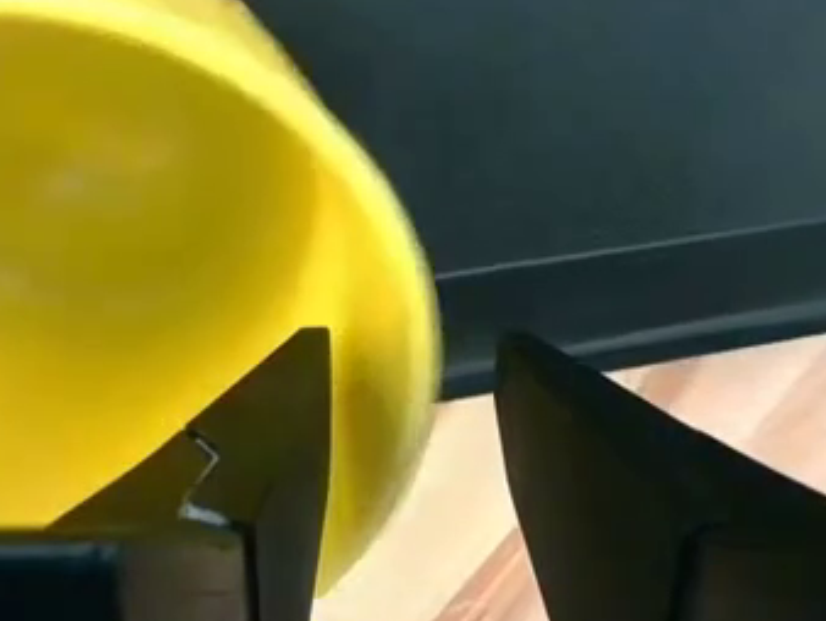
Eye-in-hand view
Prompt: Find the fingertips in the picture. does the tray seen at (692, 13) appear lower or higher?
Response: higher

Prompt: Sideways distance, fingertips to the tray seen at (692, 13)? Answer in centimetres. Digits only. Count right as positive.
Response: 8.0

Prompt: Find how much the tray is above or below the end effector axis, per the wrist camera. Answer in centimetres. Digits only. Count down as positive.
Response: -3.7

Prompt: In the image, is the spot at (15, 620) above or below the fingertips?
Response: below

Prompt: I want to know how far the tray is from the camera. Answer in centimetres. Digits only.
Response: 20.5

